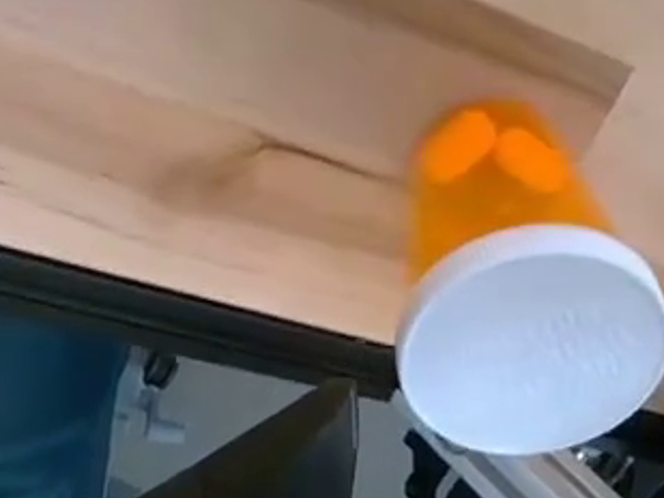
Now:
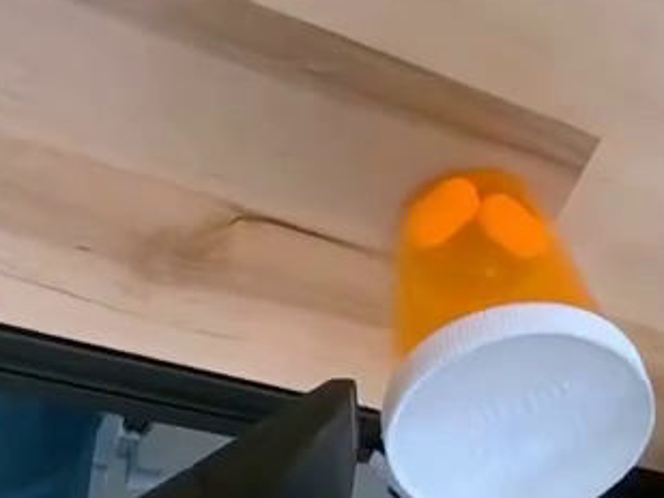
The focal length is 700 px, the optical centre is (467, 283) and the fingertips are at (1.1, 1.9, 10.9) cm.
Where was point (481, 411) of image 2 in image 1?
[497, 336]
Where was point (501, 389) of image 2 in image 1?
[517, 312]
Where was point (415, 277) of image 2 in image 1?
[432, 208]
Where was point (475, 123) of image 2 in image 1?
[503, 49]
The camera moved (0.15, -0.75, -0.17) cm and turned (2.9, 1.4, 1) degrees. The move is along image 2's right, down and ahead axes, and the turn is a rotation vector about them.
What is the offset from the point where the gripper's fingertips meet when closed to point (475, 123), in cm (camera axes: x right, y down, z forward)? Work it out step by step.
In image 1: (503, 49)
Lens distortion: small
With the camera's turn undone = (503, 49) rotated by (-2.9, -1.4, -1) degrees = (482, 88)
Disparity in y = 88 - 123 = -35 px
Pixels from centre = 88 - 283 = -195 px
Depth = (focal length × move down - pixels from centre × move ahead) / disparity = (700 × (-0.75) - (-195) × (-0.17)) / (-35) = (-525 - 33.15) / (-35) = -558.15 / (-35) = 15.9 cm
Right of the camera = (x - centre x) × depth / focal length = (475 - 467) × 15.9 / 700 = 0.2 cm
Down from the camera = (y - centre y) × depth / focal length = (123 - 283) × 15.9 / 700 = -3.6 cm
Offset = (right, down, depth) - fingertips = (0.2, -3.6, 15.9) - (1.1, 1.9, 10.9) = (-0.9, -5.5, 5.0) cm
Would closing now pinch that exact spot? no
